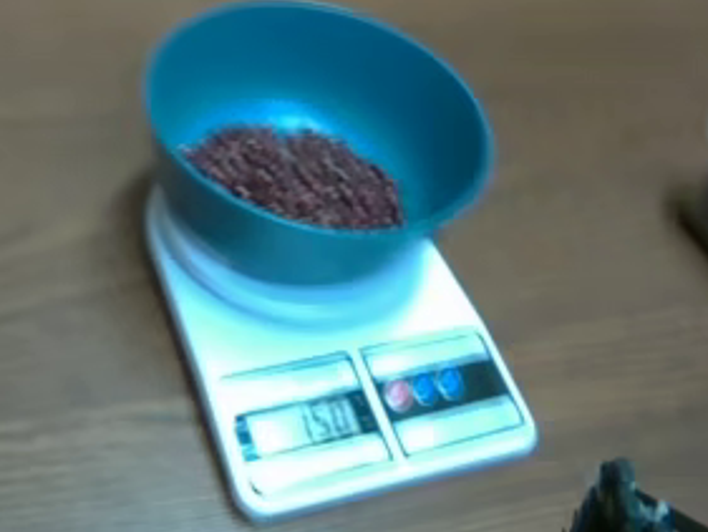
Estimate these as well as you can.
How far away does the point at (590,16) sit from the point where this was shot, in cm? Answer in JSON.
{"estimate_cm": 74.4}
From the camera, how far is the point at (411,399), in cm? Answer in JSON.
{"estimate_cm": 40.1}
What's the depth of the point at (374,187) in this frame, in cm? Answer in JSON.
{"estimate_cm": 44.5}
Check which of the point at (238,505) and the point at (278,36) is farther from the camera. Answer in JSON.
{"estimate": "point at (278,36)"}
Report the depth value at the point at (154,349). Answer in cm. Answer in JSON.
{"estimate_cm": 39.7}
Please tell me the depth of the point at (336,51) as seen from the camera. Answer in cm. Answer in JSON.
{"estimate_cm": 45.6}
